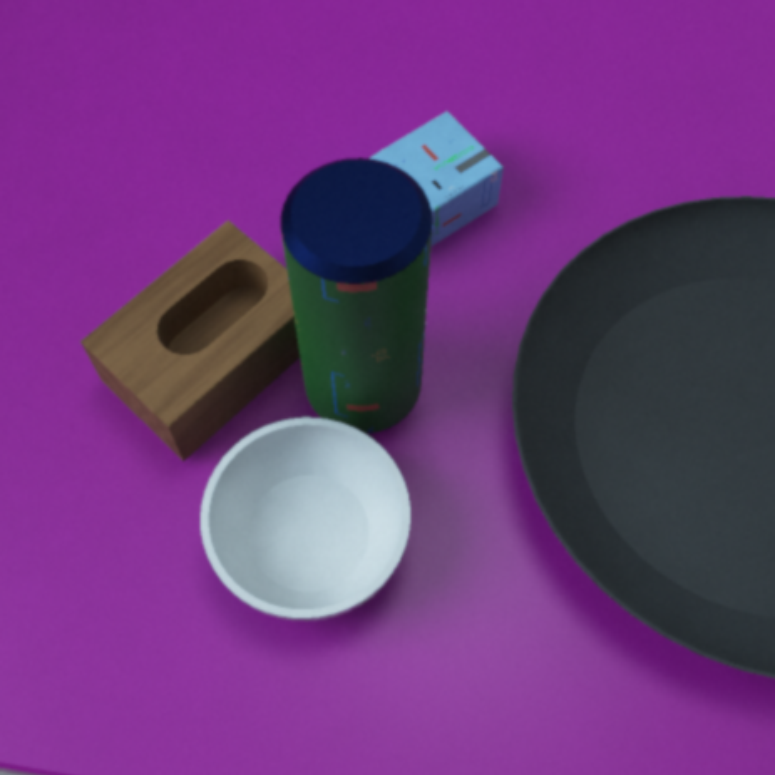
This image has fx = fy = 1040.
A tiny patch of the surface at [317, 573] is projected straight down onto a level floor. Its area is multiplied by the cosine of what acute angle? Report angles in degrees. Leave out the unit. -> 0
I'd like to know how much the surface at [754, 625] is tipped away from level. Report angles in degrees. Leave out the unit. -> 25
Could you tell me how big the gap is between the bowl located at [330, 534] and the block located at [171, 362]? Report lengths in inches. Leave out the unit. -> 0.9
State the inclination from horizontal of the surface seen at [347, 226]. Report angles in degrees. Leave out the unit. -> 0
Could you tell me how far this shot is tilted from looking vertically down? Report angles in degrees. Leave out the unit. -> 26
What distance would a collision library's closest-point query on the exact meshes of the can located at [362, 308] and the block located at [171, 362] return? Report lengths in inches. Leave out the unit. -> 0.2
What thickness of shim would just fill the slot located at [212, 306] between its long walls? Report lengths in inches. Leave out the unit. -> 1.1
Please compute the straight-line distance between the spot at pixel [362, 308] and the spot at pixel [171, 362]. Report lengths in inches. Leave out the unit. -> 4.5
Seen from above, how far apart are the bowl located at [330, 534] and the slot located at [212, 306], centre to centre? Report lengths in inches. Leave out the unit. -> 4.0
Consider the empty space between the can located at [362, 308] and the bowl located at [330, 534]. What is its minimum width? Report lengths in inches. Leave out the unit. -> 0.3
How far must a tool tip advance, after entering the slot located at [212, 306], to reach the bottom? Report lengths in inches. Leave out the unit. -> 0.9
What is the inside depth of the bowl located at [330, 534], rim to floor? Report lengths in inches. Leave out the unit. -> 0.9
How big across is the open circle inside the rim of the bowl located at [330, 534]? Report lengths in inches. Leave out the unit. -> 3.1
